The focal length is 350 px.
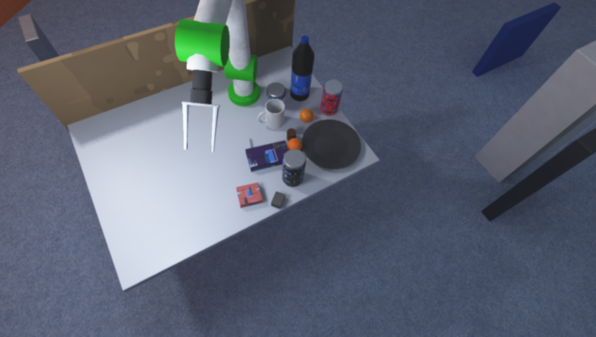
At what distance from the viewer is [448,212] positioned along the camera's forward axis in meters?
2.252

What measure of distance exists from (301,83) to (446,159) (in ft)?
4.693

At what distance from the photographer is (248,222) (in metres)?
1.289

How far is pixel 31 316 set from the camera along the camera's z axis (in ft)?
5.958

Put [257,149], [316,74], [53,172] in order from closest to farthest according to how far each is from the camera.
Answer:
[257,149], [53,172], [316,74]

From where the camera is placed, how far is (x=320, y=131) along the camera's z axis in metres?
1.501

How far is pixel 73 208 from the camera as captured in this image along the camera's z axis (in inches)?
83.06

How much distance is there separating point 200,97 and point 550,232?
7.640ft

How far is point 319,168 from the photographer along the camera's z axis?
1419 mm

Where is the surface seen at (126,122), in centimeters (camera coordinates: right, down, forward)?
(-71.3, -19.1, 147.0)

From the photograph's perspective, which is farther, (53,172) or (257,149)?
(53,172)

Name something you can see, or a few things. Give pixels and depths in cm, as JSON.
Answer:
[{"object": "box", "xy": [249, 194], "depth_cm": 131.3}, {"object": "can", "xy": [275, 90], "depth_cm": 155.8}, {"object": "jar", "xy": [331, 97], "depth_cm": 144.2}, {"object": "mug", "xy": [271, 118], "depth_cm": 143.7}]

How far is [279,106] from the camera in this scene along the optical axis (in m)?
1.478

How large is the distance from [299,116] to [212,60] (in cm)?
63.6

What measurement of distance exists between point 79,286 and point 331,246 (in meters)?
1.392

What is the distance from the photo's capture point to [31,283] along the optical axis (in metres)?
1.892

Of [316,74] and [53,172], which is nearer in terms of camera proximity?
[53,172]

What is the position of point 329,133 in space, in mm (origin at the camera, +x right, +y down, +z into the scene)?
(136, -151, 1503)
